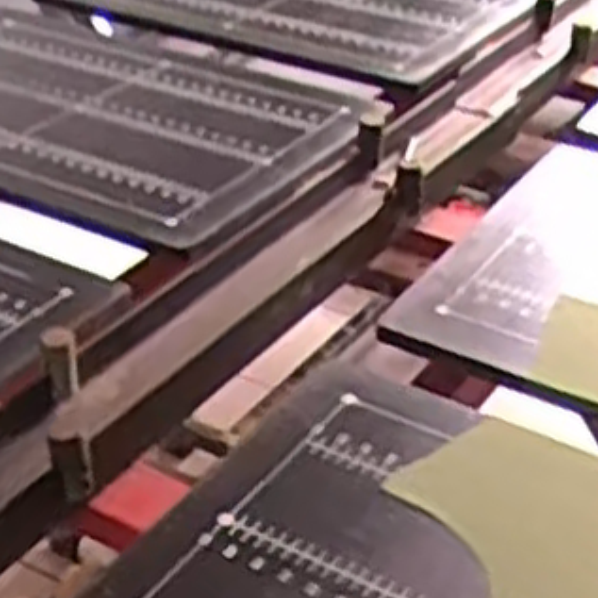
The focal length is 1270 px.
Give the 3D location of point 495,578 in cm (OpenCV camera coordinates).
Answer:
(11.7, 16.7, 75.7)

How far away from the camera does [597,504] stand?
0.82 meters

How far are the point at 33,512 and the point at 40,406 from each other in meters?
0.12

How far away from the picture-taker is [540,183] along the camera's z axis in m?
1.27

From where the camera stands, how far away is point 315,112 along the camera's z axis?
52.31 inches

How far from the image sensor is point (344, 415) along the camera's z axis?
0.91 m

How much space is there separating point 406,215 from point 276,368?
1133mm

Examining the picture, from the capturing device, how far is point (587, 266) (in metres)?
1.25

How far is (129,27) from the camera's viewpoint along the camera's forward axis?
61.76 inches

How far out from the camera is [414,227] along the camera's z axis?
47.01 inches

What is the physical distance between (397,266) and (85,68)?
42.7cm

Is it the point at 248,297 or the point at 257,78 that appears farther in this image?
the point at 257,78

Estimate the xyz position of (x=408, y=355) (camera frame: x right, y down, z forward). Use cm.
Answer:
(8.7, 4.5, 101.3)

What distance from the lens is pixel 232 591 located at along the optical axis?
2.536ft

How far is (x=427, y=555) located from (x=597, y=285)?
52.4 centimetres

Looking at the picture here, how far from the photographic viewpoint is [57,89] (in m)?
1.38

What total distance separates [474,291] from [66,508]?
15.91 inches

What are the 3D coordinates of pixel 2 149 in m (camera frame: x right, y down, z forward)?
(-0.288, -0.145, 1.233)

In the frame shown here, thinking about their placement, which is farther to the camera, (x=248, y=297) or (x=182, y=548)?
(x=248, y=297)

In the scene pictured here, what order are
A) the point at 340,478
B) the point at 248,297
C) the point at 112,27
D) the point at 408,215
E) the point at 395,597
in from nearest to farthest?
1. the point at 395,597
2. the point at 340,478
3. the point at 248,297
4. the point at 408,215
5. the point at 112,27

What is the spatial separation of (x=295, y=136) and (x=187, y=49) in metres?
0.26

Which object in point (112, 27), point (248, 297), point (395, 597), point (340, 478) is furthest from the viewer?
point (112, 27)

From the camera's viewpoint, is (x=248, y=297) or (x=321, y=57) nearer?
(x=248, y=297)
